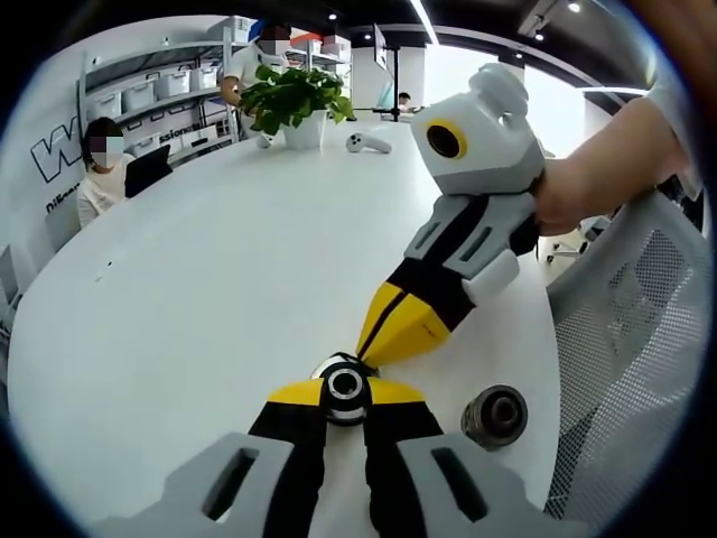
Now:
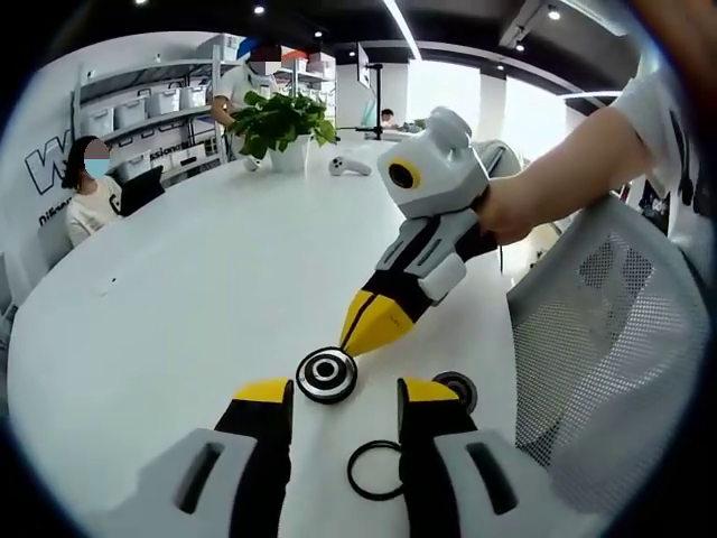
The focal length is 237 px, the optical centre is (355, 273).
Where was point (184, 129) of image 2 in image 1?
[195, 111]
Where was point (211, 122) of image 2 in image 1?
[222, 104]
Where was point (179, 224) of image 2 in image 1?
[183, 203]
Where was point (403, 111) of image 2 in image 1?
[420, 95]
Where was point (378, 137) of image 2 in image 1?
[395, 119]
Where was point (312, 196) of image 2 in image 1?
[328, 173]
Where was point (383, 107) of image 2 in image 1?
[400, 89]
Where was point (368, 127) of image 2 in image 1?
[385, 108]
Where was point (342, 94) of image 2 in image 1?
[357, 77]
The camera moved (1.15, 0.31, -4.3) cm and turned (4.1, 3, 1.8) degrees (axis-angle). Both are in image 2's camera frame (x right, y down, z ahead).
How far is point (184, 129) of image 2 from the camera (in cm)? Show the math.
Same point in image 1: (195, 111)
Lens distortion: too large to triangulate
Depth by eye ≈ 180.9 cm
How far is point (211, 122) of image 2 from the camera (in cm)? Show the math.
Same point in image 1: (222, 104)
Lens distortion: too large to triangulate
Depth by eye ≈ 197.9 cm
